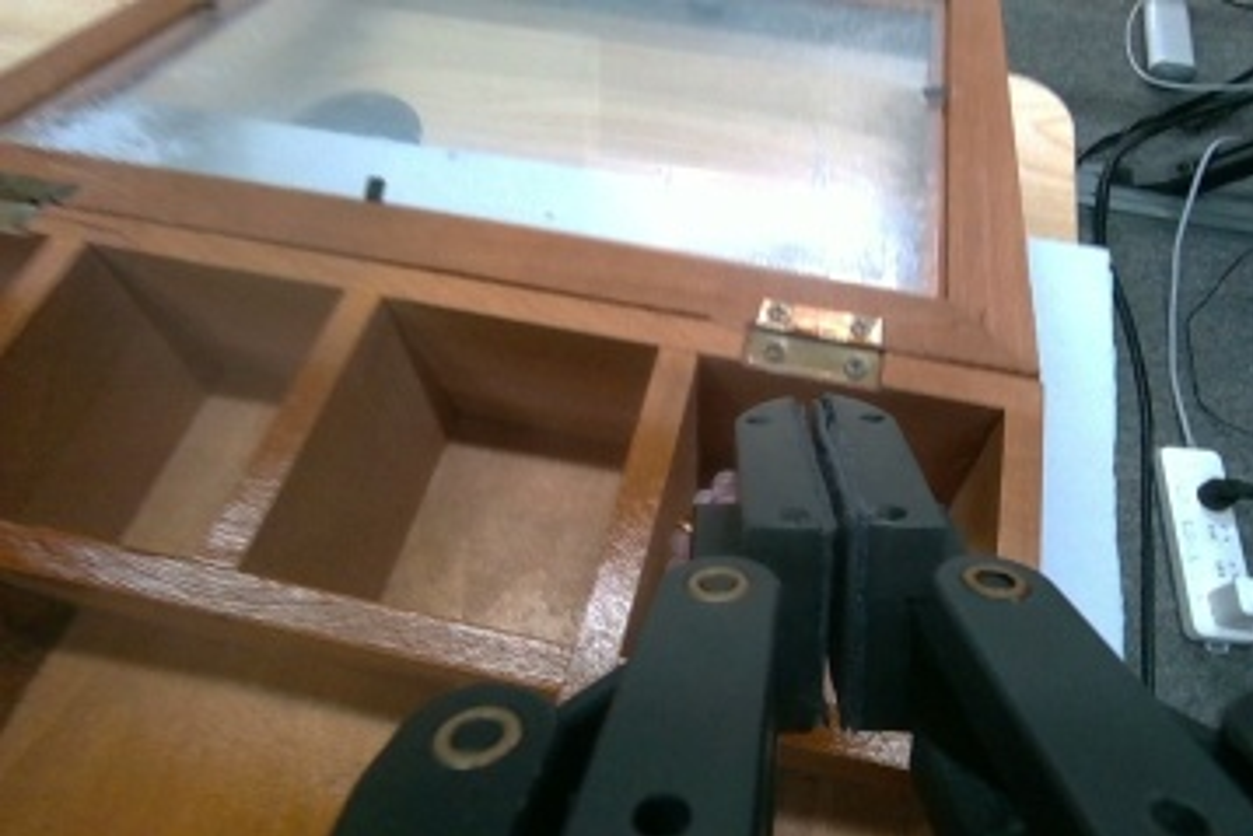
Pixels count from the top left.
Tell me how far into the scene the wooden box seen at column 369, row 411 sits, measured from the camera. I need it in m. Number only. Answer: 0.150
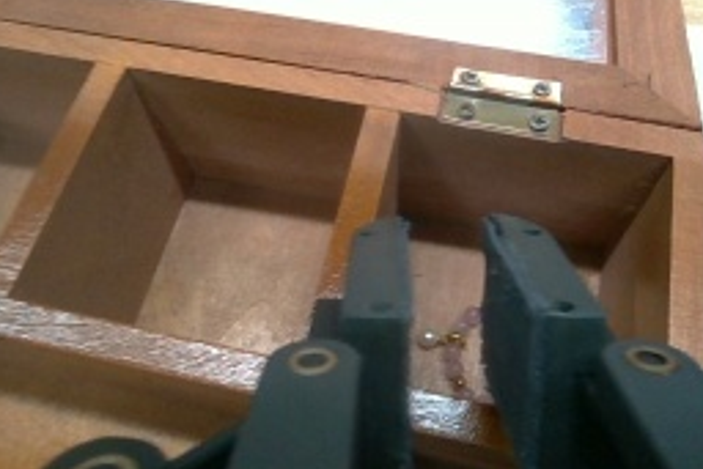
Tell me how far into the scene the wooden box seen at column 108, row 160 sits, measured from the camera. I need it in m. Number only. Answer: 0.134
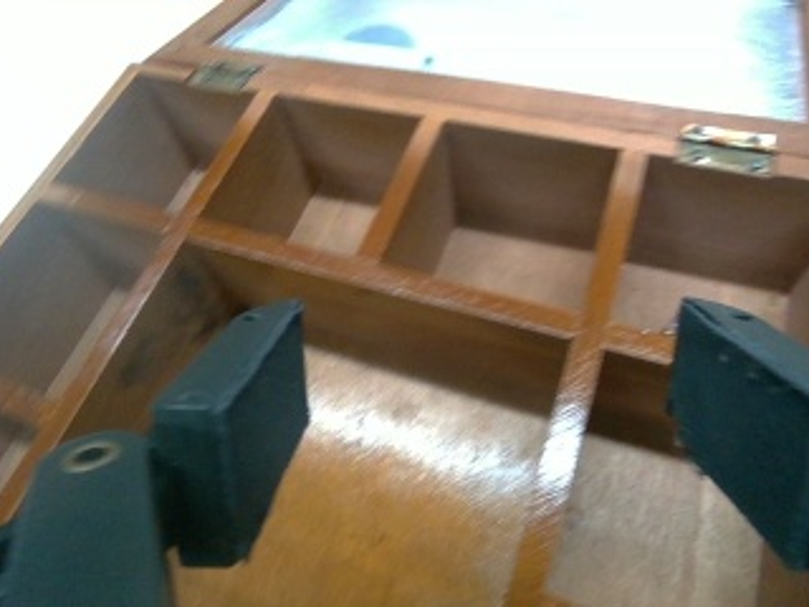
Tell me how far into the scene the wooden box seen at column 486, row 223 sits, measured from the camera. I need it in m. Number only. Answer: 0.212
